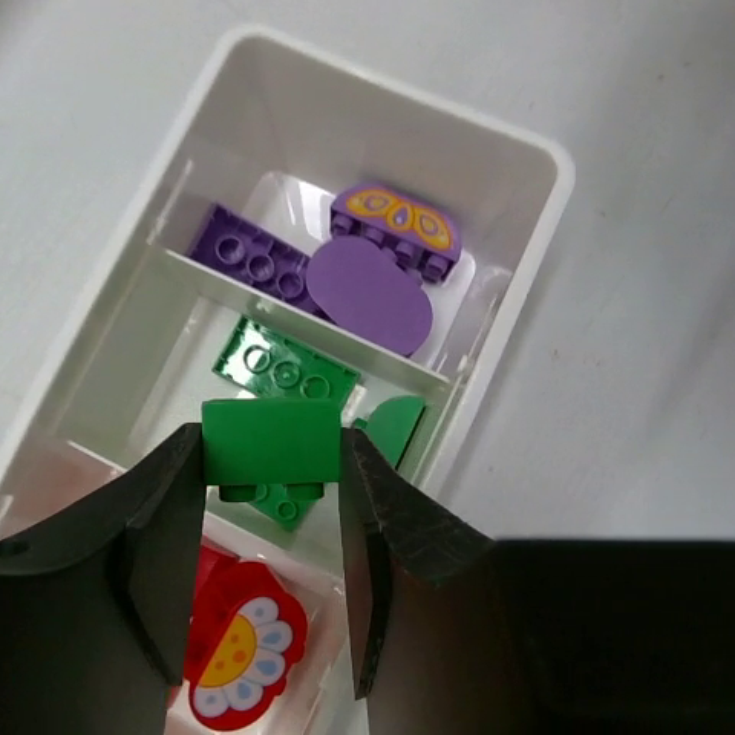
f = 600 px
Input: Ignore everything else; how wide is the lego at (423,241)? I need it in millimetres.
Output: 26 millimeters
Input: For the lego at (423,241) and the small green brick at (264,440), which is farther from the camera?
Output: The lego
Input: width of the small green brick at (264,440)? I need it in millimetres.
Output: 19 millimeters
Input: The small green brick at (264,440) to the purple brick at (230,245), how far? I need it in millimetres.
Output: 164 millimeters
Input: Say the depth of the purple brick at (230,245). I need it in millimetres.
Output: 281 millimeters
